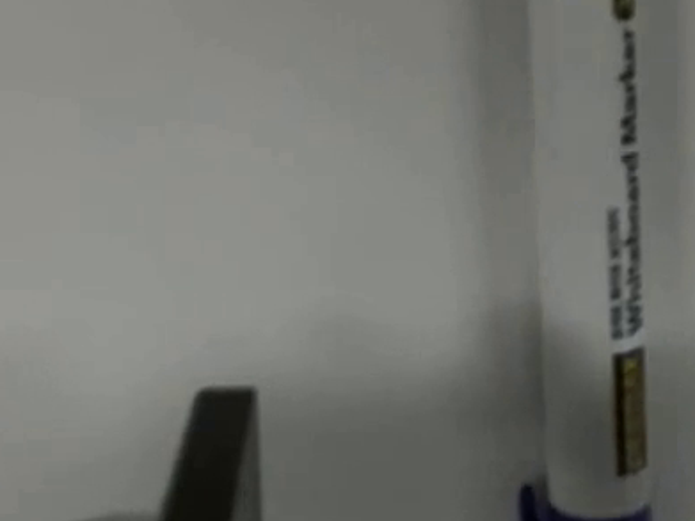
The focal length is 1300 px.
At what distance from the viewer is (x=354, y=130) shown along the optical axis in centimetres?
19.6

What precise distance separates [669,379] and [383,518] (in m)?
0.05

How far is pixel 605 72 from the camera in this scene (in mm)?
182

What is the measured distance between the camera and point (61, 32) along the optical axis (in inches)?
7.61

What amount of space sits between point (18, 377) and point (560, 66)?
9.8 centimetres

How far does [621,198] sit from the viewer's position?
0.612ft

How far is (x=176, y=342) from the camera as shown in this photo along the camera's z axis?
8.13 inches

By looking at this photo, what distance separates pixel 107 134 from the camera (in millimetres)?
197

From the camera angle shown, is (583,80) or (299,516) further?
(299,516)

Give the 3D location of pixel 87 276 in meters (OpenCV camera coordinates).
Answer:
(-0.040, 0.003, 0.204)

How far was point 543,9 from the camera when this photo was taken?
0.18 meters

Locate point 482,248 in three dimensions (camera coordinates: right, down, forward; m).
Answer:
(0.021, -0.002, 0.201)

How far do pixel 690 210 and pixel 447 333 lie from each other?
4.2cm

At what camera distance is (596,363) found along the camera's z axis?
0.19 metres

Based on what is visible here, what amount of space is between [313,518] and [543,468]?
39mm

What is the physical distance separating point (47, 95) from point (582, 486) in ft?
0.33

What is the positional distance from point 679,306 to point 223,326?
0.235ft

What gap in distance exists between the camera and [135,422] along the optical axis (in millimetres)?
211

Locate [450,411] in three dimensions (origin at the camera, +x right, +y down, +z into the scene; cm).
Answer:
(1.7, 2.4, 20.8)
